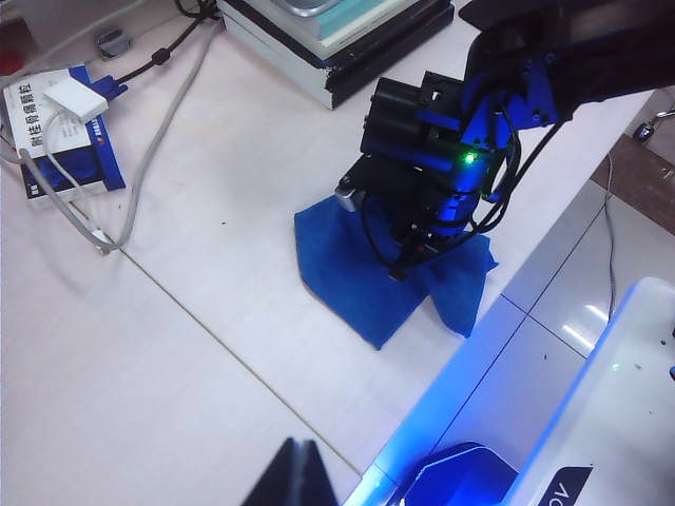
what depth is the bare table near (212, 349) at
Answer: Close to 48.2cm.
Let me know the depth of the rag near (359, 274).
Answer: Roughly 53.5cm from the viewpoint.
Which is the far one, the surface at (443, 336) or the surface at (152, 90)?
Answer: The surface at (152, 90) is deeper.
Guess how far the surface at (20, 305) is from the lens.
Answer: Its depth is about 47.9cm.
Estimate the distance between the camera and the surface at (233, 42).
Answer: It's about 69.6cm away.
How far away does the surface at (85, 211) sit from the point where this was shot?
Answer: I'd say 53.7cm.
